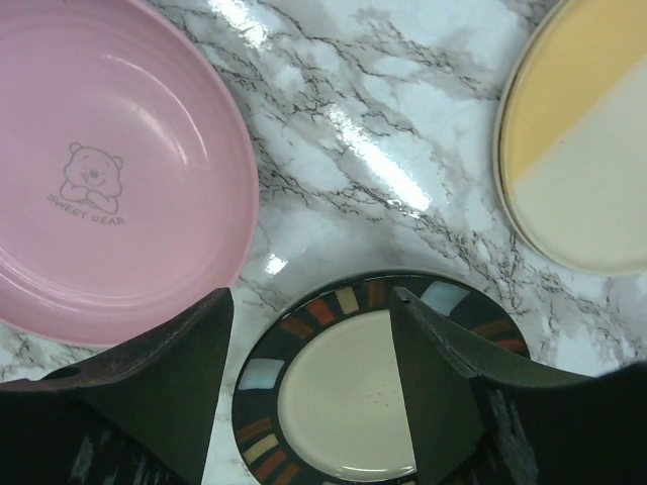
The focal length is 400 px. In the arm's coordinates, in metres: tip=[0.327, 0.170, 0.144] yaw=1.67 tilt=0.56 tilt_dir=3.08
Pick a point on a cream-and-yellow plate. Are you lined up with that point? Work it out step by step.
Cream-and-yellow plate: at (571, 133)
Where the gripper would land: (297, 214)
Error right in the picture ~ 0.180 m
Error up in the picture ~ 0.052 m
Picture right, in the arm's axes = (cos(yaw), sin(yaw)) = (cos(1.67), sin(1.67)) = (-0.099, 0.995)
Picture up, in the arm's axes = (-sin(yaw), cos(yaw)) = (-0.995, -0.099)
Move = error right * picture right + error up * picture up = 0.180 * (-0.099, 0.995) + 0.052 * (-0.995, -0.099) = (-0.070, 0.174) m
Goal = tip + move = (0.327, 0.170) + (-0.070, 0.174) = (0.257, 0.344) m
Length of the move = sqrt((-0.070)**2 + 0.174**2) = 0.188 m
Lined up (within 0.02 m)? 0.188 >= 0.02, so no
